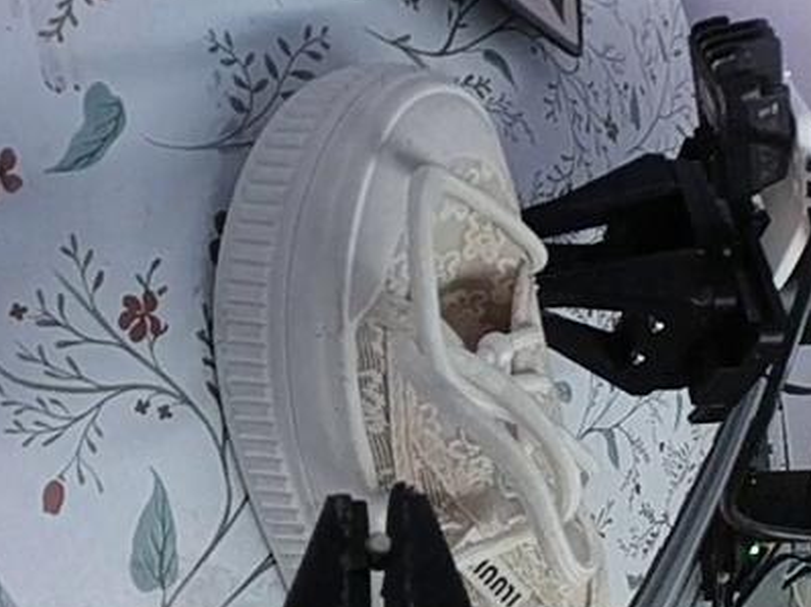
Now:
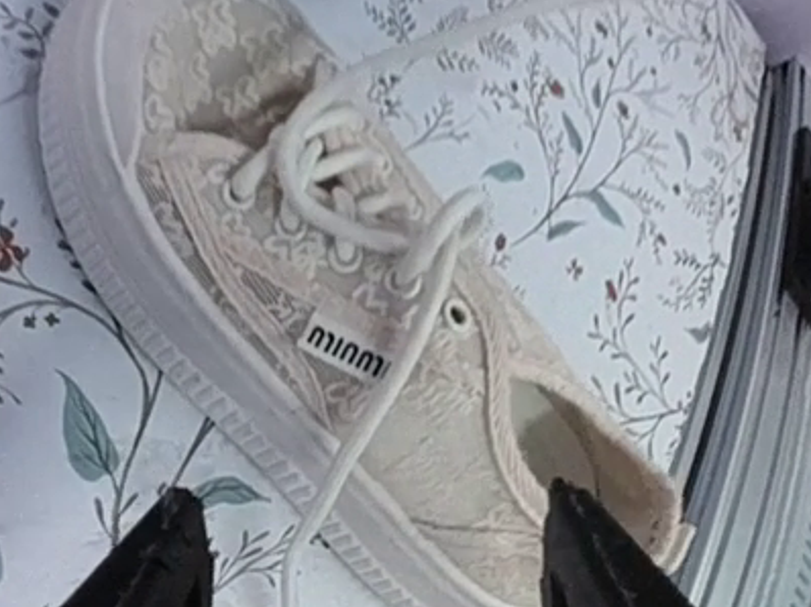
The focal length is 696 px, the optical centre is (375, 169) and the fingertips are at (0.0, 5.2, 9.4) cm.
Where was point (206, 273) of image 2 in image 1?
[387, 456]
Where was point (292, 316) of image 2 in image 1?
[448, 523]
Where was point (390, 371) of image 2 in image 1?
[516, 601]
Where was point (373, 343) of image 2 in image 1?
[511, 571]
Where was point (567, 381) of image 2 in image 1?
out of view
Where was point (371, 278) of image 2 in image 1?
[527, 510]
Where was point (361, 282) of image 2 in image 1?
[518, 511]
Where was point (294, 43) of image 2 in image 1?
[509, 239]
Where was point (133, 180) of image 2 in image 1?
[352, 334]
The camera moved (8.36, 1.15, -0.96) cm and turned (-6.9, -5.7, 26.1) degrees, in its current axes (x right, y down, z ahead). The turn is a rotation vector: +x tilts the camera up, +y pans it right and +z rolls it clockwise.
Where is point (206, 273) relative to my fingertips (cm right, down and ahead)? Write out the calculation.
Same point in image 1: (387, 456)
Lens distortion: large, but it mostly cancels out here
With the camera's turn undone = (387, 456) rotated by (6.9, 5.7, -26.1) degrees = (557, 320)
Parallax in x = 557 − 206 = 351 px
Pixels from centre = 557 − 375 = 182 px
Depth = (focal length × move right − pixels from centre × move ahead) / parallax = (696 × 8.36 − 182 × (-0.96)) / 351 = (5818.56 − (-174.72)) / 351 = 5993.28 / 351 = 17.1 cm
Right of the camera ≈ -4.3 cm
Down from the camera ≈ 2.6 cm
Offset = (right, down, depth) − fingertips = (-4.3, 2.6, 17.1) − (0.0, 5.2, 9.4) = (-4.3, -2.6, 7.7) cm
Between the fingers? no
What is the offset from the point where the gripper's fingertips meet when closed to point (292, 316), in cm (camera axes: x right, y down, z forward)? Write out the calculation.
Same point in image 1: (448, 523)
Lens distortion: large, but it mostly cancels out here
With the camera's turn undone = (448, 523) rotated by (6.9, 5.7, -26.1) degrees = (639, 353)
Parallax in x = 639 − 292 = 347 px
Pixels from centre = 639 − 375 = 264 px
Depth = (focal length × move right − pixels from centre × move ahead) / parallax = (696 × 8.36 − 264 × (-0.96)) / 347 = (5818.56 − (-253.44)) / 347 = 6072 / 347 = 17.5 cm
Right of the camera = (x − centre x) × depth / focal length = (292 − 375) × 17.5 / 696 = -2.1 cm
Down from the camera = (y − centre y) × depth / focal length = (316 − 169) × 17.5 / 696 = 3.7 cm
Offset = (right, down, depth) − fingertips = (-2.1, 3.7, 17.5) − (0.0, 5.2, 9.4) = (-2.1, -1.5, 8.1) cm
Between the fingers? no
